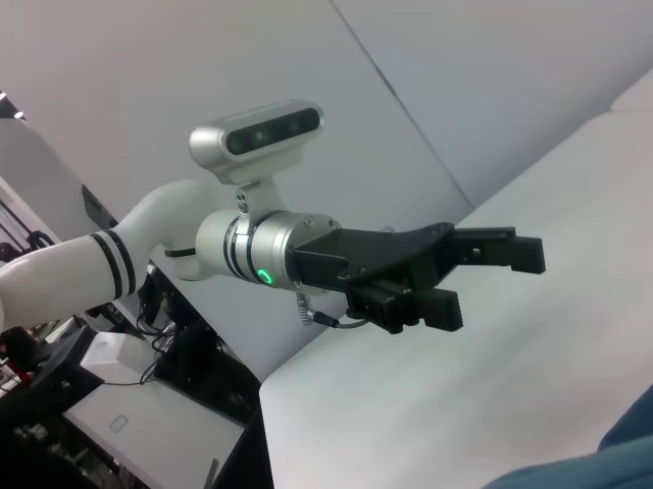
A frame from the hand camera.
Distance of the surface at (35,404) relative to the surface at (54,355), in feet? Just the number. -> 0.6
how far between the surface at (18,304) and the surface at (157,420)
Answer in feet. Just the number. -> 4.6
Estimate the extra distance from the camera to the surface at (144,415) compared with the surface at (100,257). Answer in feet. Just the number. -> 4.2
Tell me the distance from the viewpoint to the surface at (156,304). Answer in feet. Just the number. -> 5.5
In this image, is the surface at (54,355) over 4.3 ft away from the camera? -> yes
